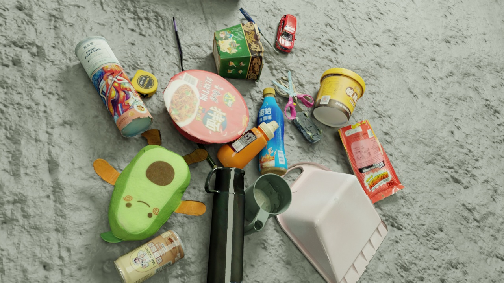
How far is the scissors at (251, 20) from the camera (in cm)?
94.8
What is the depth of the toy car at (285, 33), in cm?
100.7
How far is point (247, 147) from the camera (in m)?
0.76
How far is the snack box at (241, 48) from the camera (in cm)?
88.4
